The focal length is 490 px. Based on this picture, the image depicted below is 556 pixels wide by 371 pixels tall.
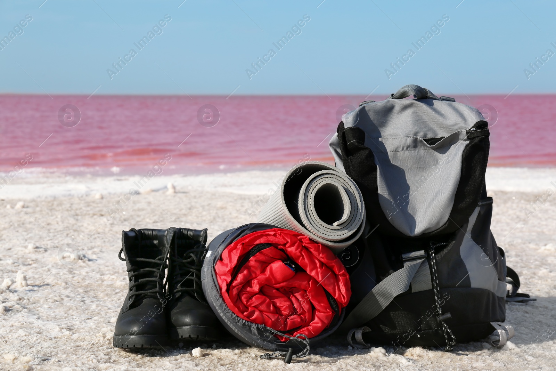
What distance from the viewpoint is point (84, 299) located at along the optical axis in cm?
311

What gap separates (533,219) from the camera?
5.57m

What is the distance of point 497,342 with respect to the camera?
8.12 feet

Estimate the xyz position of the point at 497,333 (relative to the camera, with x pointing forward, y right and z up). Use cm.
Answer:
(247, 111, -75)

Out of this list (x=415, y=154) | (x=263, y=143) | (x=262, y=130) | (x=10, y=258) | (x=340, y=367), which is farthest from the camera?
(x=262, y=130)

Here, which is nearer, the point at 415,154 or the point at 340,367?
the point at 340,367

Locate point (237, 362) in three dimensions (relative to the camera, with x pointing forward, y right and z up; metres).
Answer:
(2.25, -0.18, -0.81)

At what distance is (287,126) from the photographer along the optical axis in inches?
904

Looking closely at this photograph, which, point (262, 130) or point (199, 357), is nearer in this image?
point (199, 357)

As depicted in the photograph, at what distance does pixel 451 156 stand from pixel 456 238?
42 cm

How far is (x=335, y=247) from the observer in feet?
7.79

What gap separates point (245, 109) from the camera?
38562mm

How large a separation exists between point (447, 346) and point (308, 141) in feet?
49.2

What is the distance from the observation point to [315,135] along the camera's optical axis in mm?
18969

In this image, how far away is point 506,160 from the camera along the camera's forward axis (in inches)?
517

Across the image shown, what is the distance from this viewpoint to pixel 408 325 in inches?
94.7

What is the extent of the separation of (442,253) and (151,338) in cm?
145

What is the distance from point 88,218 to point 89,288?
2.07 m

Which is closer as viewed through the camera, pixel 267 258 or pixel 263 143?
pixel 267 258

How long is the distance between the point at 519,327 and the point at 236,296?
1701 mm

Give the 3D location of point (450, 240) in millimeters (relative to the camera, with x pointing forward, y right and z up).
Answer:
(2455, 861, -272)

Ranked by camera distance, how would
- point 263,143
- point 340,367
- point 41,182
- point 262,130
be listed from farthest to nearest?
point 262,130 → point 263,143 → point 41,182 → point 340,367

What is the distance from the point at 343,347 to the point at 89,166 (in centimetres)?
1003
